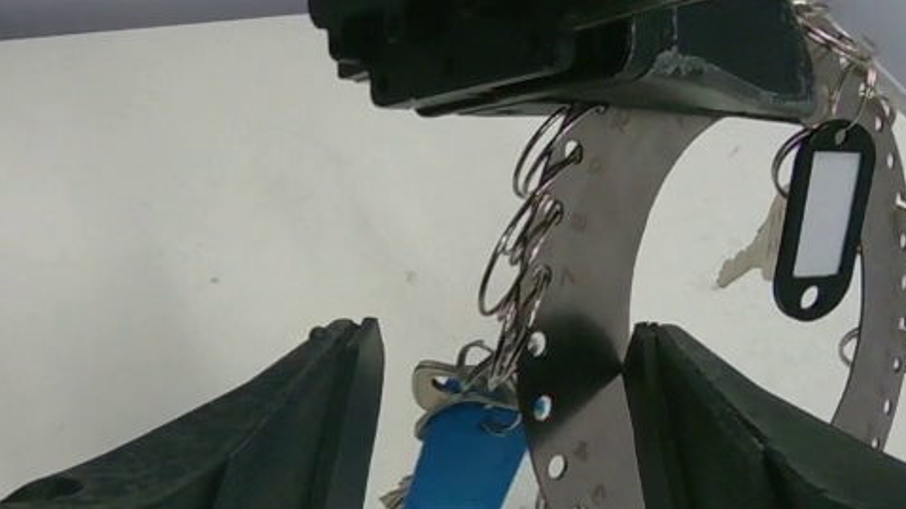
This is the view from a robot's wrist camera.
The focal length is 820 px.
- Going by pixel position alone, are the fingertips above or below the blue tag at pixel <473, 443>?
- In the image, the fingertips are above the blue tag at pixel <473, 443>.
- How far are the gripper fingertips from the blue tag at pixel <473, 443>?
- The blue tag at pixel <473, 443> is 1.9 centimetres away.
